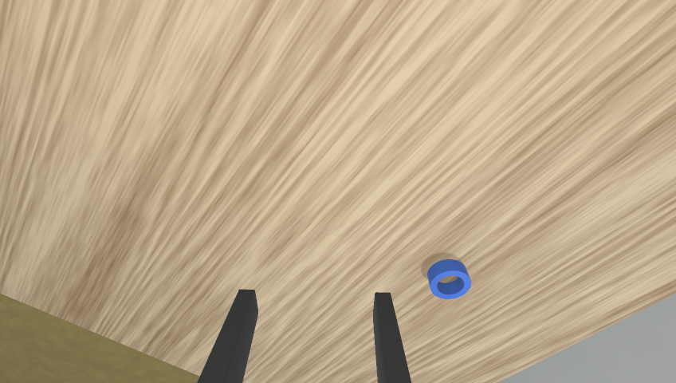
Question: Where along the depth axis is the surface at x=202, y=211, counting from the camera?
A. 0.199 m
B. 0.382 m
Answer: B

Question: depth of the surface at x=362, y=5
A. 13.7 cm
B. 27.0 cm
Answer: B

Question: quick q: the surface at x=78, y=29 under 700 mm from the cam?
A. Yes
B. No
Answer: A

